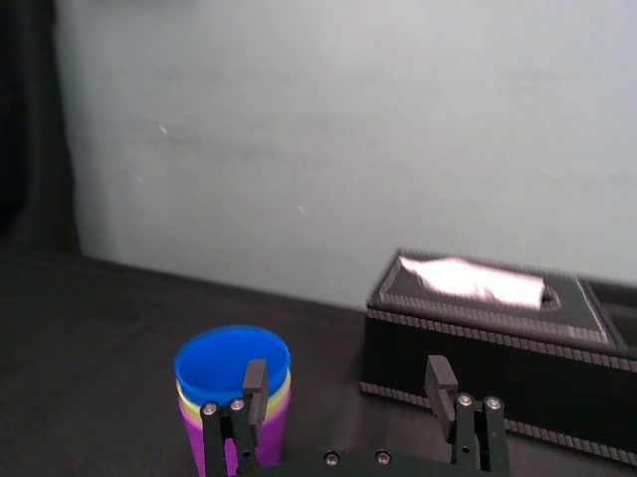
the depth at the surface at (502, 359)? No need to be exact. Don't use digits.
Twenty-eight centimetres.
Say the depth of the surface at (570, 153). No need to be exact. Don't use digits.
Fifty-seven centimetres.
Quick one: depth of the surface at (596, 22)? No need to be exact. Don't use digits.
Fifty-two centimetres.
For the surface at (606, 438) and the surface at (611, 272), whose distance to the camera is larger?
The surface at (611, 272).
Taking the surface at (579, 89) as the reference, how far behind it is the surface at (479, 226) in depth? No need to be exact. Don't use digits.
Ten centimetres.
